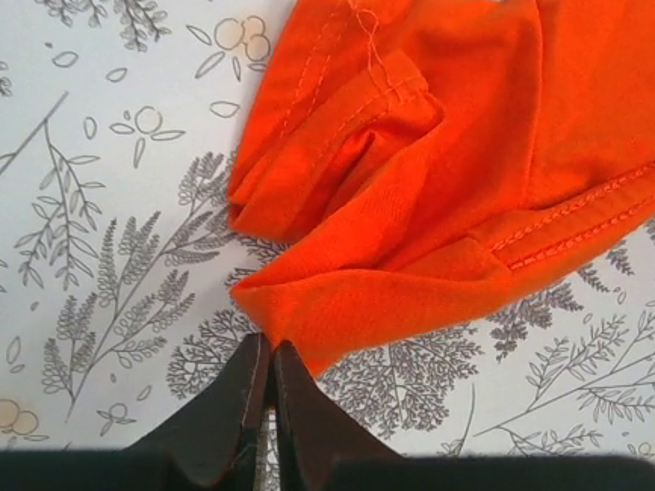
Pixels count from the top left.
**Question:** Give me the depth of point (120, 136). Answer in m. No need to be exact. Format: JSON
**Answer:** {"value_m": 0.18}

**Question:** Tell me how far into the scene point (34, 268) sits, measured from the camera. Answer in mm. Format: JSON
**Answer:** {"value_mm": 178}

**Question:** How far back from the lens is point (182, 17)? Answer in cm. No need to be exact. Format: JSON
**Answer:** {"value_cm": 18}

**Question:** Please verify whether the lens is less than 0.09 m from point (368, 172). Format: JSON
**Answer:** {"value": false}

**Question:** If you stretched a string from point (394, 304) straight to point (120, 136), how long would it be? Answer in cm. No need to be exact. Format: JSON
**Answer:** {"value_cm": 10}

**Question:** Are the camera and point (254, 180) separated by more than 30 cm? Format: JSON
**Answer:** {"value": false}

